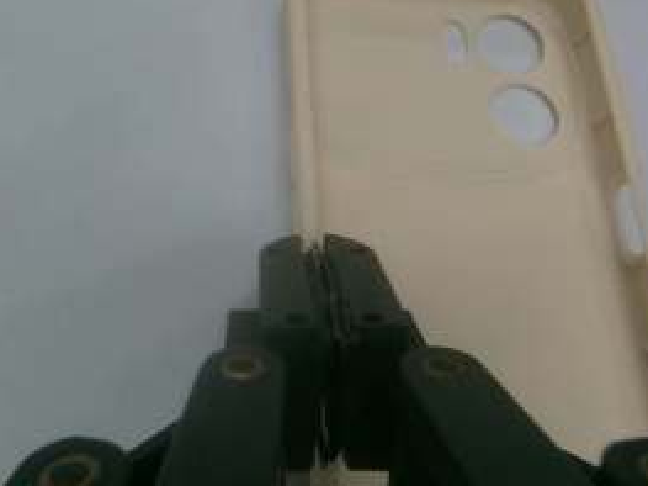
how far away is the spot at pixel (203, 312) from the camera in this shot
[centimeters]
11.0 cm
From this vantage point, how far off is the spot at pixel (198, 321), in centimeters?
10.9 cm
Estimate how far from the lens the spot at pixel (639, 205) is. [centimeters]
13.1 cm
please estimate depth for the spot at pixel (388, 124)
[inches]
4.8 in
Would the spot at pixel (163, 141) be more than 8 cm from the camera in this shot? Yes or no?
yes
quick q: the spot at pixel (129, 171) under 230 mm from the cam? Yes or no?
yes
